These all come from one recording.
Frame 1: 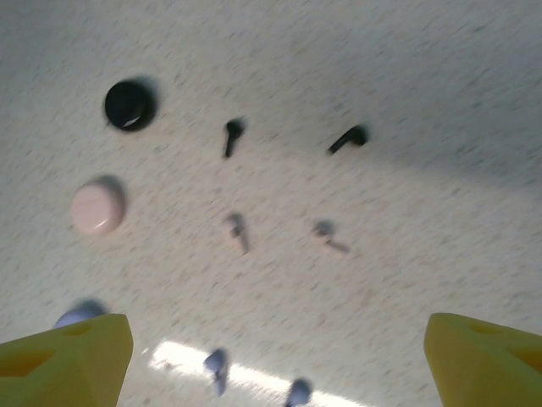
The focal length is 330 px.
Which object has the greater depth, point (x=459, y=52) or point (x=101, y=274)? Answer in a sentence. It's point (x=101, y=274).
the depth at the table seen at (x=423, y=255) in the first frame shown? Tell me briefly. Somewhere near 24.7 cm.
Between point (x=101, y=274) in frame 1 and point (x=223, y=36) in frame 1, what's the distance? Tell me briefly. approx 24.7 cm
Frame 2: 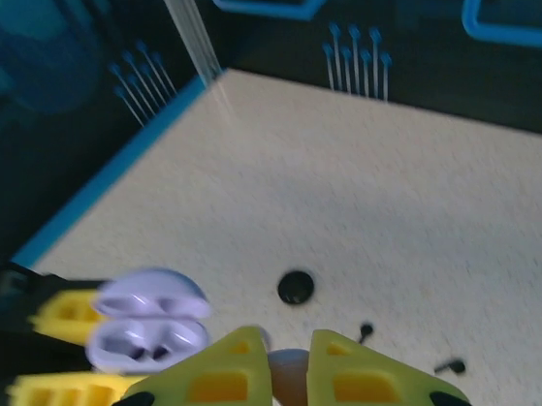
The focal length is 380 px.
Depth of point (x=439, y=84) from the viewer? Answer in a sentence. It's roughly 60.4 cm from the lens.
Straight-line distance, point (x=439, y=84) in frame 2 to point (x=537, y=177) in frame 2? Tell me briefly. Around 20.4 cm.
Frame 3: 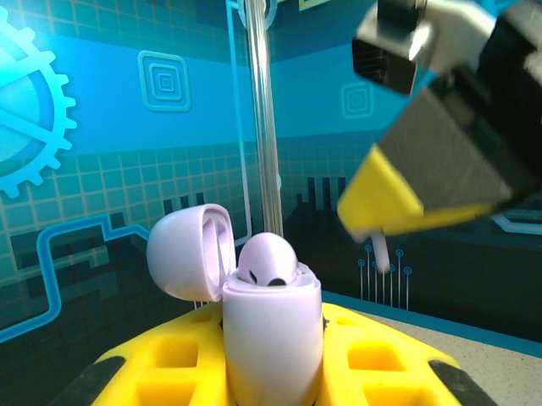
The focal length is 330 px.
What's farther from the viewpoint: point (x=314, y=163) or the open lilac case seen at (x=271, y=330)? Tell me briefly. Farther: point (x=314, y=163)
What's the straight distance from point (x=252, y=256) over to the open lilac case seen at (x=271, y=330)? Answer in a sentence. My estimate is 1.6 cm.
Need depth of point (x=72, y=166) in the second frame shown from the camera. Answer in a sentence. That's 73.0 cm.
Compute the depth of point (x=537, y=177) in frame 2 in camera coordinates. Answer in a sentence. Point (x=537, y=177) in frame 2 sits about 52.2 cm away.
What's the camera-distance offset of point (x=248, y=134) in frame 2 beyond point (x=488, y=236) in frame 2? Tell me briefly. Looks like 23.6 cm.
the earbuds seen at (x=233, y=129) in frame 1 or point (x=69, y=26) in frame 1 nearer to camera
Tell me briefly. The earbuds seen at (x=233, y=129) in frame 1, it seems.
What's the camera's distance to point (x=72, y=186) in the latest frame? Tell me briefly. 54.8 cm or so.
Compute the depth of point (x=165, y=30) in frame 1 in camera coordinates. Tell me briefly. Looks like 31.9 cm.
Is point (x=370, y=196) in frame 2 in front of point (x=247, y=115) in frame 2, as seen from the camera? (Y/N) Y
